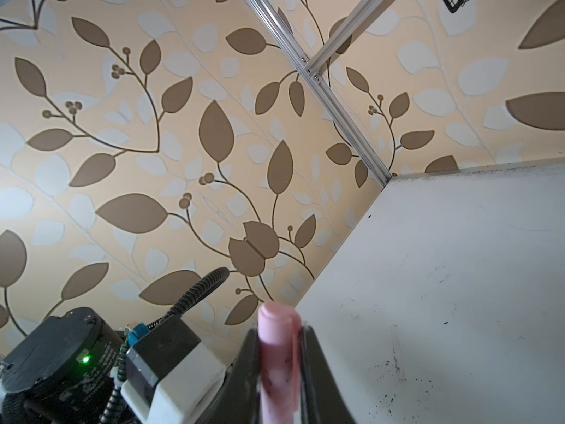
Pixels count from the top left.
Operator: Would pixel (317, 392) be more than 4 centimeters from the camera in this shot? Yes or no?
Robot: yes
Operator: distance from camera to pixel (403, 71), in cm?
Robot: 53.5 centimeters
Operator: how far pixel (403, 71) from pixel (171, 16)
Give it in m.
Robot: 0.597 meters
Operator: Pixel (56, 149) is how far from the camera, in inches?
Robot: 21.2 inches
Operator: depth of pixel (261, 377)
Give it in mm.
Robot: 88 millimeters
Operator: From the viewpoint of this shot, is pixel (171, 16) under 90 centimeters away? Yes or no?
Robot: yes
